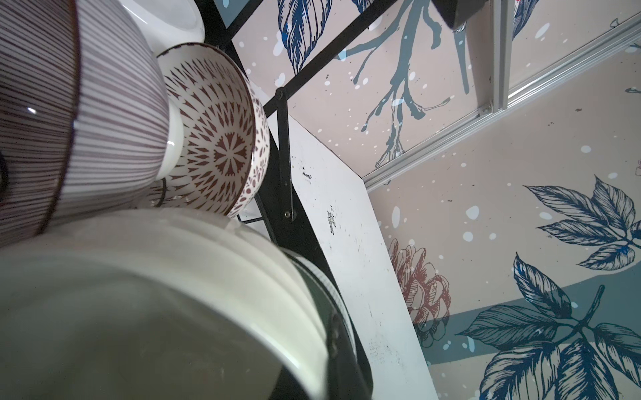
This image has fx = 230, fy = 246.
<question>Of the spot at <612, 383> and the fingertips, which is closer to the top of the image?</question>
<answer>the fingertips</answer>
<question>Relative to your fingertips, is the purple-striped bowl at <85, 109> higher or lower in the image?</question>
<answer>higher</answer>
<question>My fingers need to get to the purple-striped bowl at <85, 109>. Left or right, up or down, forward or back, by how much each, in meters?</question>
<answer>0.062 left / 0.080 up / 0.004 forward</answer>
